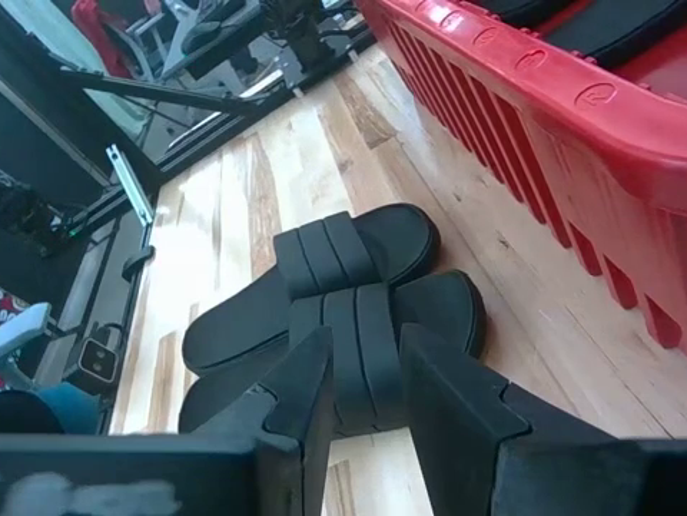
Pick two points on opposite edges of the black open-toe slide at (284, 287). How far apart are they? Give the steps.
True span ≈ 25.4 cm
Edges: (185, 336), (426, 217)
Span in the image = √((426 - 185)² + (336 - 217)²) = 269 px
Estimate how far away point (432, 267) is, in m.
0.388
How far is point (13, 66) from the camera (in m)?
0.688
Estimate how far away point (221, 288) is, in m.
0.536
